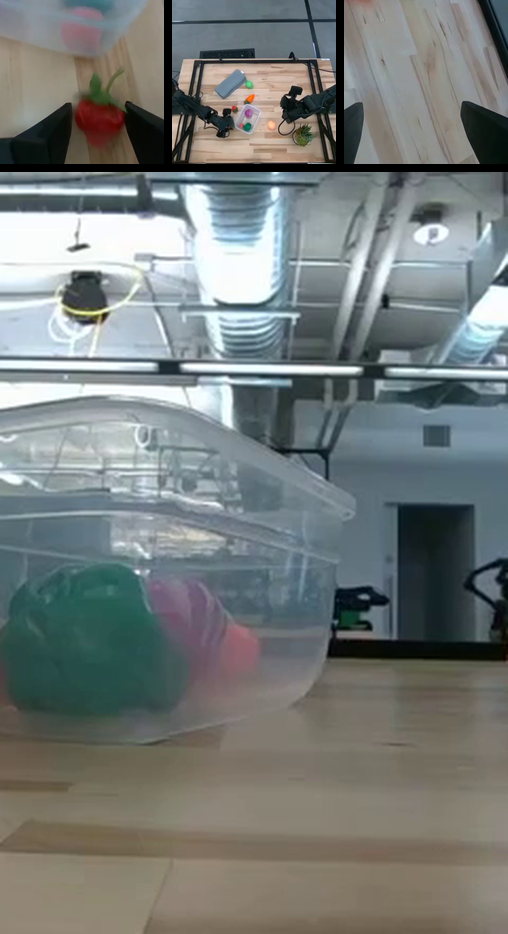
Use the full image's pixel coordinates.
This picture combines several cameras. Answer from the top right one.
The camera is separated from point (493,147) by 8.3 centimeters.
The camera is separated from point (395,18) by 32.4 centimeters.
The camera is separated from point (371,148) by 25.9 centimeters.
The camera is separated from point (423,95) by 32.8 centimeters.
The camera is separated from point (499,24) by 46.8 centimeters.
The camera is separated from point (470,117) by 10.0 centimeters.
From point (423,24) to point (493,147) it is 31.2 centimeters.
